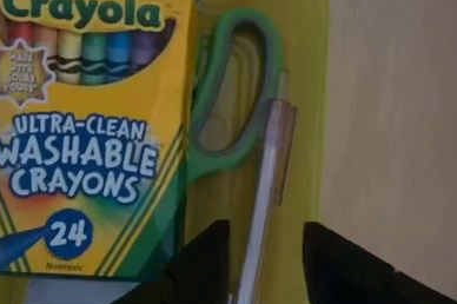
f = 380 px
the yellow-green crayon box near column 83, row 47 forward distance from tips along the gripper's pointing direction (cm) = 3.5
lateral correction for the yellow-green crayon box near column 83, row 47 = left
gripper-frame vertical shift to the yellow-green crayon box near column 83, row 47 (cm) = 5.3 up
